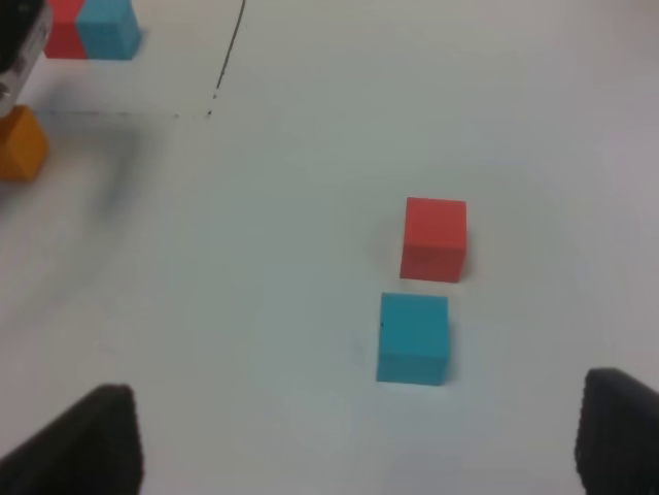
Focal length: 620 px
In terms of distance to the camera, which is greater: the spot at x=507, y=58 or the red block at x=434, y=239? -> Looks like the spot at x=507, y=58.
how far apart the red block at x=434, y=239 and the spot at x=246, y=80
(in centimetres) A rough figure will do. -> I get 27cm.
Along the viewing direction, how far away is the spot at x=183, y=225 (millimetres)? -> Roughly 450mm.
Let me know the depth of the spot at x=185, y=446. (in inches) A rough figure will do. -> Depth: 14in.
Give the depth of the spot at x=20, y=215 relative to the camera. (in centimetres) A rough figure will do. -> About 46cm from the camera.
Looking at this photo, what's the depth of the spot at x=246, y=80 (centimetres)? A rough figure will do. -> The camera is 56cm from the spot at x=246, y=80.
